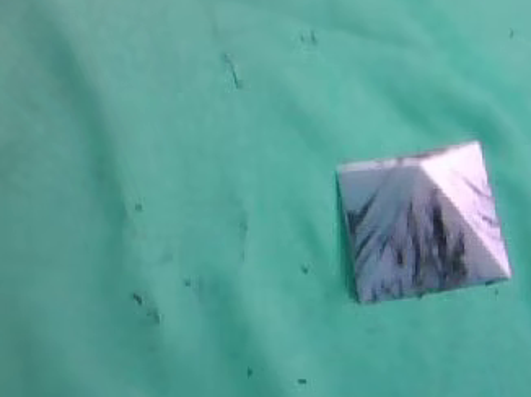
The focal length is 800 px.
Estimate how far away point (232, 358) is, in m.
0.308
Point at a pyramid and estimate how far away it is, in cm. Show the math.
Position in the image: (422, 226)
Opposite edges: (347, 236), (494, 210)
Size in pixels = sqrt((494 - 347)**2 + (236 - 210)**2) = 149 px
Physical size ~ 6.1 cm
Distance from the camera = focal length * physical size / size in pixels = 800 * 6.1 / 149 = 32.8 cm
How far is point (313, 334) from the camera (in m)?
0.310
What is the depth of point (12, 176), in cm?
33.3
